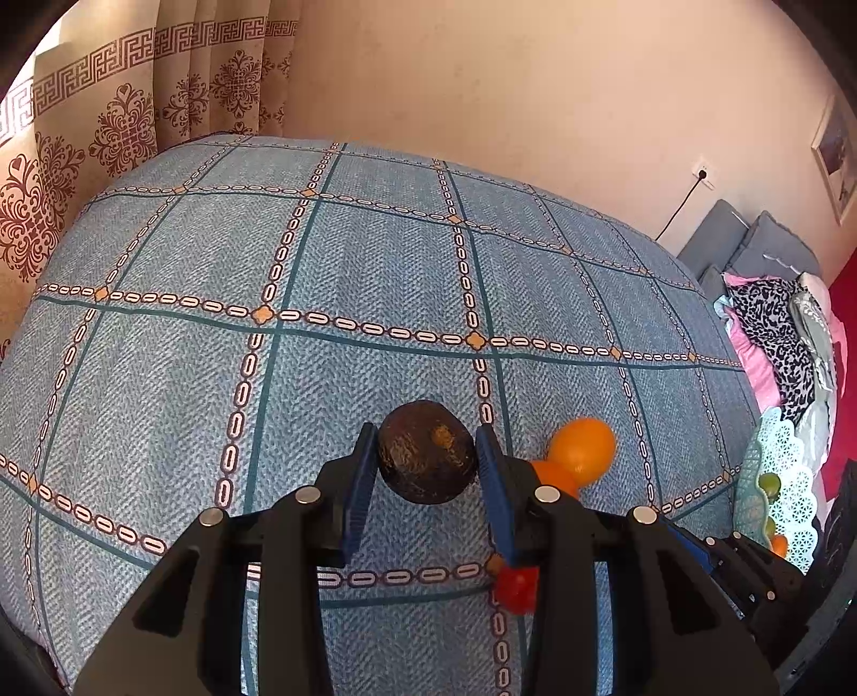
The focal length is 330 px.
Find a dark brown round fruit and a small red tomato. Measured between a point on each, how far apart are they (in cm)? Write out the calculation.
Dark brown round fruit: pixel (427, 453), depth ≈ 10.5 cm
Small red tomato: pixel (516, 588), depth ≈ 10.8 cm
Gap in the image plane ≈ 7.6 cm
Depth gap = 10.8 - 10.5 = 0.3 cm
Straight-line distance = √(gap in the image plane² + depth gap²) = √(7.6² + 0.3²) = 7.6 cm
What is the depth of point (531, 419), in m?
0.179
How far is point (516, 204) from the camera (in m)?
0.338
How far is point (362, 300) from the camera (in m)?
0.191
